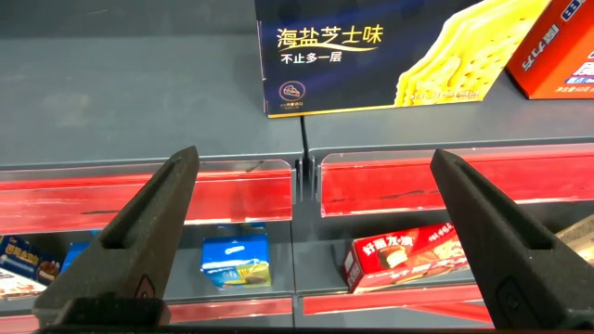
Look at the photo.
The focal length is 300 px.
closer to viewer point 20,104 vs point 499,52 = point 499,52
point 19,87 distance to camera (m) = 0.23
point 20,104–point 19,87 distance (m) = 0.02
which nearer point 556,257 vs point 379,67 = point 556,257
distance between point 556,257 and point 213,248 (m) = 0.42
